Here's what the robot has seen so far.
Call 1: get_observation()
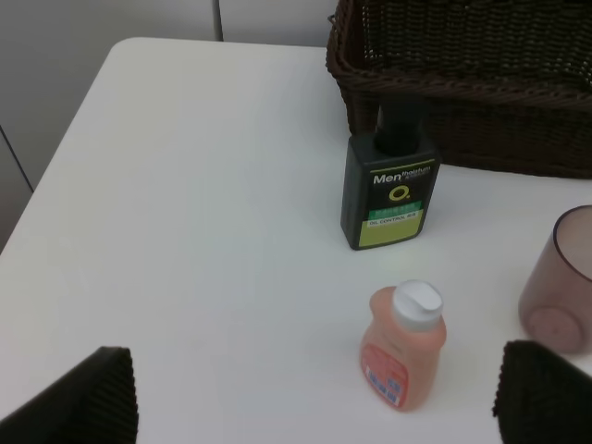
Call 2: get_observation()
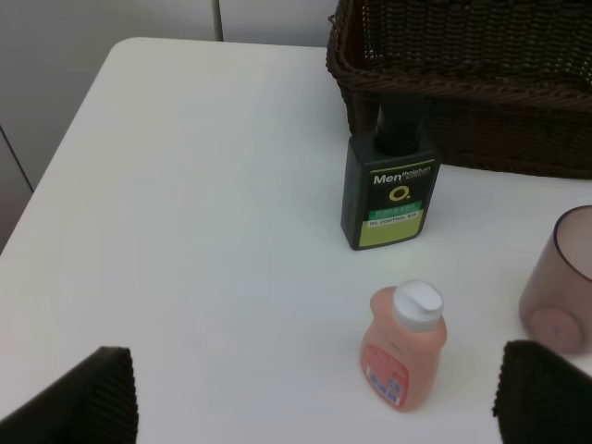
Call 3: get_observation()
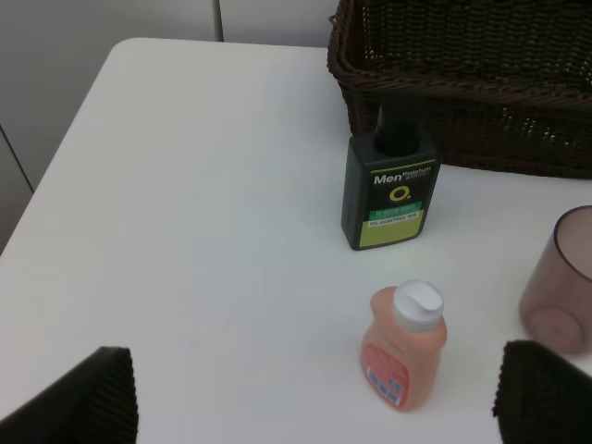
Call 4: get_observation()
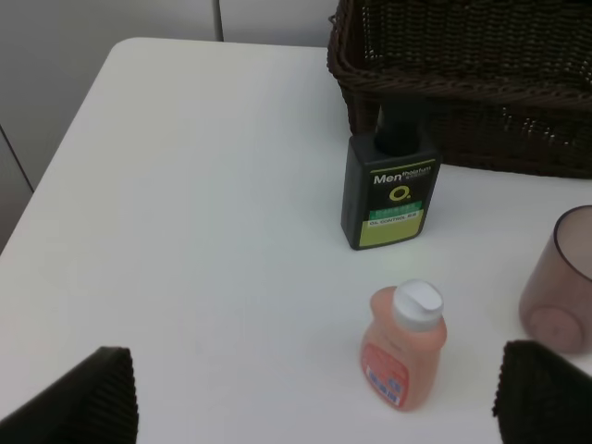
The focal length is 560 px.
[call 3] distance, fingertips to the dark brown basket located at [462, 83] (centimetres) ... 43.4
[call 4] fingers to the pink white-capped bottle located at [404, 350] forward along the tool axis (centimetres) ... 21.5
